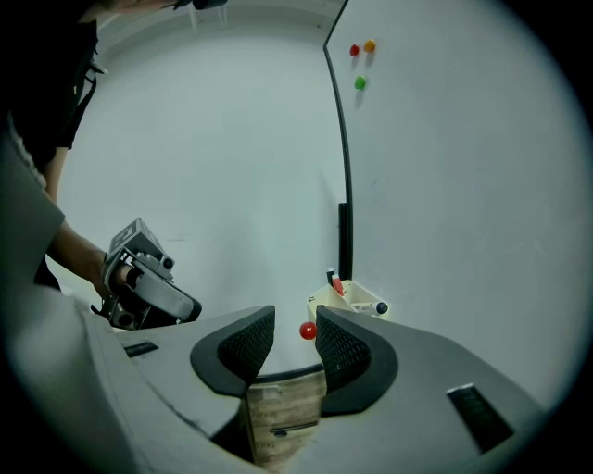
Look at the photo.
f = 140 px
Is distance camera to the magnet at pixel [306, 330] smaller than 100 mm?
Nope

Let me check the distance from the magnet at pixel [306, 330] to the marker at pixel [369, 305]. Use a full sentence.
The Euclidean distance from the magnet at pixel [306, 330] to the marker at pixel [369, 305] measures 104 mm.

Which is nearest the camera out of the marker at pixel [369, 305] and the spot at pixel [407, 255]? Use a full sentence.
Of the marker at pixel [369, 305] and the spot at pixel [407, 255], the lower depth value goes to the spot at pixel [407, 255].

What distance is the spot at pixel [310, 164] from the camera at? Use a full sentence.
The camera is separated from the spot at pixel [310, 164] by 636 mm.

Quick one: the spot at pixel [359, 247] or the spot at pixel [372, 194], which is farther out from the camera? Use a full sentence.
Of the two, the spot at pixel [372, 194] and the spot at pixel [359, 247], the farther is the spot at pixel [359, 247].

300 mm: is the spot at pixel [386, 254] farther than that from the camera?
Nope

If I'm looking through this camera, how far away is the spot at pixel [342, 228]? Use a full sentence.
In this image, the depth of the spot at pixel [342, 228] is roughly 286 mm.

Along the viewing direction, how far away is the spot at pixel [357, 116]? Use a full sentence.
The range from the camera to the spot at pixel [357, 116] is 200 mm.

